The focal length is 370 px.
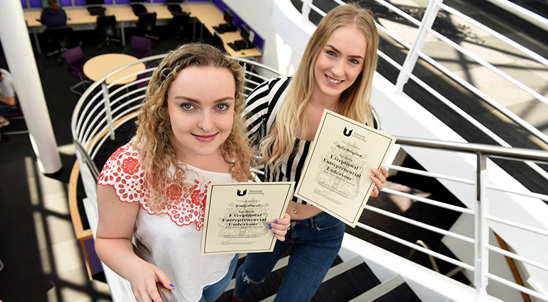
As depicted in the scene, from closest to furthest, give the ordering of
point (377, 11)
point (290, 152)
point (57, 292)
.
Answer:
point (290, 152) → point (57, 292) → point (377, 11)

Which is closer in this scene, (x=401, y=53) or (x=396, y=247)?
(x=401, y=53)

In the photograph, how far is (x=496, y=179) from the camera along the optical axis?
98.3 inches

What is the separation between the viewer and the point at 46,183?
5070mm

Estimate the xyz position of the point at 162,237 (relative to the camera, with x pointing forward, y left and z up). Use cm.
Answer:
(124, 38, -29)

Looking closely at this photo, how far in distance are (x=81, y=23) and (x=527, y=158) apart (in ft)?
28.8

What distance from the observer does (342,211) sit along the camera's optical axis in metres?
1.63

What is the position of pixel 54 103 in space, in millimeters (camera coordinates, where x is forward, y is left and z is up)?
(6582, 3955, 845)

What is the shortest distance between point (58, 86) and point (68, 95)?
399 mm

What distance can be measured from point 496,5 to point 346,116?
481 centimetres

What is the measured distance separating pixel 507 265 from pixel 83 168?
5.06 m

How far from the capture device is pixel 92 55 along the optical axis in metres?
8.23

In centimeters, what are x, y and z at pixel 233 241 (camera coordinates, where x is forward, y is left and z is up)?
(140, 16, -35)

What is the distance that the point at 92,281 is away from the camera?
4051mm

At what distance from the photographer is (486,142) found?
2965 mm

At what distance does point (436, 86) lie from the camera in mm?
3500

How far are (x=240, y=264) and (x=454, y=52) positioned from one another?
3.24 meters

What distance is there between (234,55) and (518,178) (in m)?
6.14

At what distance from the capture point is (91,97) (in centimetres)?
706

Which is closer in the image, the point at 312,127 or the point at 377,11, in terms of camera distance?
the point at 312,127

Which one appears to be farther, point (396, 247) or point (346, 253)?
point (396, 247)

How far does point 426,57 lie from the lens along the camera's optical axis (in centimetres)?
275

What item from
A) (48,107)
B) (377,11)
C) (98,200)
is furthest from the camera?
(48,107)
